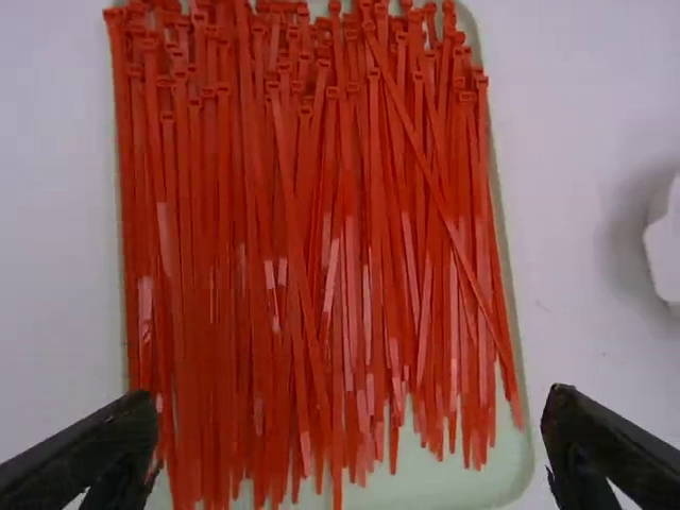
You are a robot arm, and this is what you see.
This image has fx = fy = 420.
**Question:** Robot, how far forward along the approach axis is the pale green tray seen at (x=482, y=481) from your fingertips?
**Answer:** Looks like 11.9 cm.

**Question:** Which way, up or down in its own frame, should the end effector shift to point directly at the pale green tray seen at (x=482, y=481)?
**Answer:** It's down in the gripper's frame.

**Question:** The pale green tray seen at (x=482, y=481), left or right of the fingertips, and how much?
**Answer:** About 9.3 cm right.

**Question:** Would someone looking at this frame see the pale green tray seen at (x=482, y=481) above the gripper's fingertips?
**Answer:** No.

